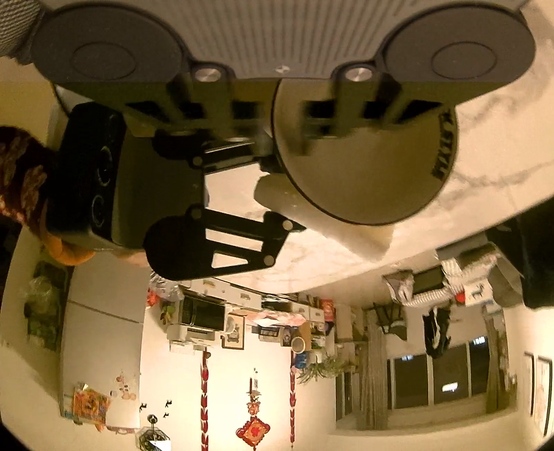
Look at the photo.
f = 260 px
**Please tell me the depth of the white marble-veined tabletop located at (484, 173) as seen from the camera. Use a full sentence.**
The distance from the camera to the white marble-veined tabletop located at (484, 173) is 0.27 metres.

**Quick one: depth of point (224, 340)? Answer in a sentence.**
The distance between the camera and point (224, 340) comes out to 2.62 metres.

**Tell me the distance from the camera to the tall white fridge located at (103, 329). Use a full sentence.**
The z-distance from the camera to the tall white fridge located at (103, 329) is 1.28 metres.

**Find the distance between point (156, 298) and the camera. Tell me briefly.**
The camera sees point (156, 298) at a depth of 2.02 metres.

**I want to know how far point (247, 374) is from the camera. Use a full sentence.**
Judging by eye, point (247, 374) is 2.69 metres from the camera.

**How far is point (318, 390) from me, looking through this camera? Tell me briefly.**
The camera sees point (318, 390) at a depth of 3.48 metres.

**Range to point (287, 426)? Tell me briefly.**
The distance between the lens and point (287, 426) is 2.72 metres.

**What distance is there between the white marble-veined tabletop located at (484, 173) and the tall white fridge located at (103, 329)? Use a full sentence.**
Measured point to point, the white marble-veined tabletop located at (484, 173) and the tall white fridge located at (103, 329) are 1.98 metres apart.

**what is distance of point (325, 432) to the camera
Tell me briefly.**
Point (325, 432) appears at a camera distance of 3.17 metres.

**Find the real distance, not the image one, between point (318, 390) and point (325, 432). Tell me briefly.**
The distance from point (318, 390) to point (325, 432) is 0.90 metres.

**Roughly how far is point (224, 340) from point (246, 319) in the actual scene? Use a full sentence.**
The vector from point (224, 340) to point (246, 319) has a length of 0.40 metres.

